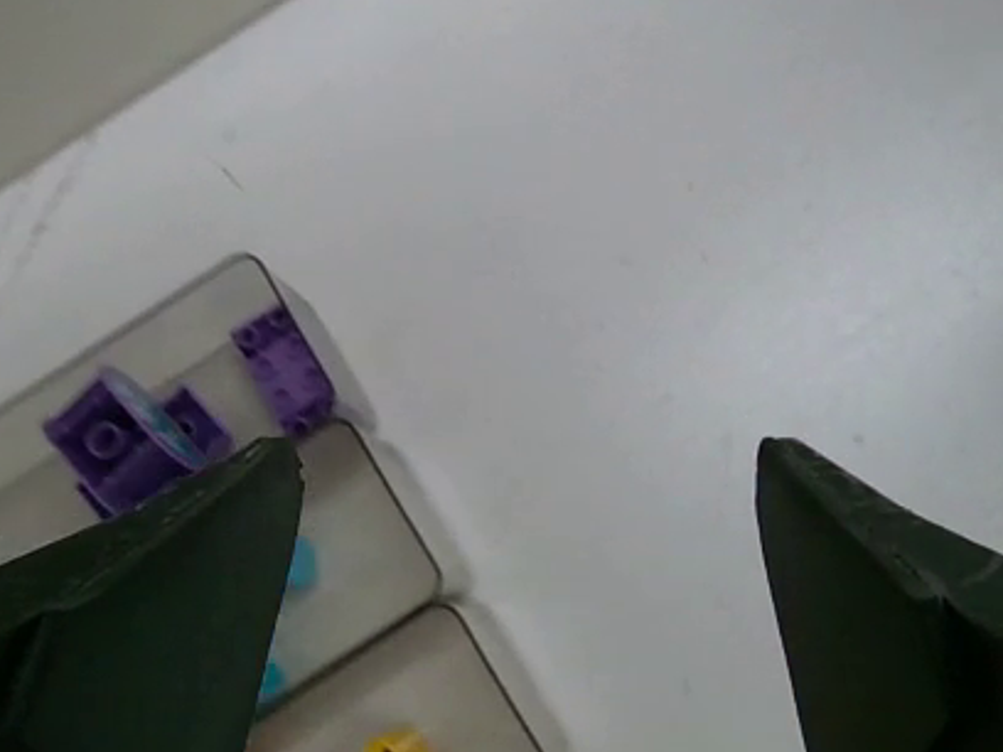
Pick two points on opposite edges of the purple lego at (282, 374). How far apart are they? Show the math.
Real size ~ 2.6 cm
Endpoints: (259, 388), (312, 357)
Size in the image = sqrt((312 - 259)**2 + (388 - 357)**2) = 61 px
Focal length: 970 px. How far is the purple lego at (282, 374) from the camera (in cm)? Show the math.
Depth = focal length * real size / size in the image = 970 * 2.6 / 61 = 41.3 cm
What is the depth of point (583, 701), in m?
0.384
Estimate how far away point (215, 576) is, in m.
0.116
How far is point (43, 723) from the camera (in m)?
0.078
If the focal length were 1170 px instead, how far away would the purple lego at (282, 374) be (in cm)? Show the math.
Depth = focal length * real size / size in the image = 1170 * 2.6 / 61 = 49.9 cm
